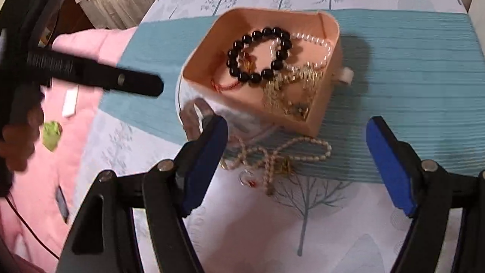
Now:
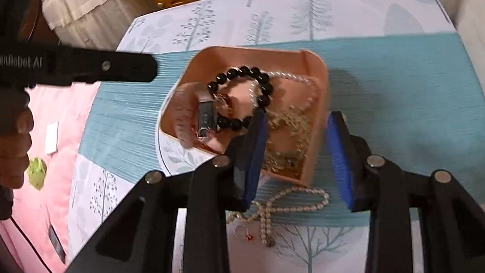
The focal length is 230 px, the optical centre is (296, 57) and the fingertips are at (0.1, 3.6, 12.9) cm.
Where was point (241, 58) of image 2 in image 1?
[264, 20]
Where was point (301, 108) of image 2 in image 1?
[316, 65]
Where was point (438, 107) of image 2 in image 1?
[445, 79]
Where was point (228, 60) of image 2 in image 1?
[252, 21]
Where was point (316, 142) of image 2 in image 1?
[325, 96]
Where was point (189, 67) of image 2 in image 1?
[215, 26]
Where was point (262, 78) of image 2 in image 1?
[283, 36]
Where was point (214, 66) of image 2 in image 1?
[239, 26]
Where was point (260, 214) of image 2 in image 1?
[265, 161]
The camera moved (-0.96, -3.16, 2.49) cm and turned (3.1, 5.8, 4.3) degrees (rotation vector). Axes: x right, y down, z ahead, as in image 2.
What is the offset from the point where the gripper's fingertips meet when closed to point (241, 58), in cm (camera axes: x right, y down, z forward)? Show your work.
Same point in image 1: (264, 20)
Lens distortion: small
Without the rotation = (264, 20) rotated by (-3.1, -5.8, -4.3) degrees = (238, 35)
Parallax in y = 35 - 58 = -23 px
Pixels from centre = 35 - 57 = -22 px
Depth = (focal length * move down - pixels from centre * move ahead) / parallax = (230 * (-3.16) - (-22) * 2.49) / (-23) = (-726.8 - (-54.78)) / (-23) = -672.02 / (-23) = 29.2 cm
Right of the camera ≈ -7.2 cm
Down from the camera ≈ 0.1 cm
From the fingertips = (right, down, depth) - fingertips = (-7.2, 0.1, 29.2) - (0.1, 3.6, 12.9) = (-7.3, -3.5, 16.3) cm
Between the fingers? no
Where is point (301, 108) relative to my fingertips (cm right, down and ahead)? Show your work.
Same point in image 1: (316, 65)
Lens distortion: small
Without the rotation = (316, 65) rotated by (-3.1, -5.8, -4.3) degrees = (294, 77)
Parallax in y = 77 - 108 = -31 px
Pixels from centre = 77 - 57 = 20 px
Depth = (focal length * move down - pixels from centre * move ahead) / parallax = (230 * (-3.16) - 20 * 2.49) / (-31) = (-726.8 - 49.8) / (-31) = -776.6 / (-31) = 25.1 cm
Right of the camera = (x - centre x) * depth / focal length = (301 - 296) * 25.1 / 230 = 0.5 cm
Down from the camera = (y - centre y) * depth / focal length = (108 - 57) * 25.1 / 230 = 5.6 cm
From the fingertips = (right, down, depth) - fingertips = (0.5, 5.6, 25.1) - (0.1, 3.6, 12.9) = (0.4, 2.0, 12.2) cm
Between the fingers? no
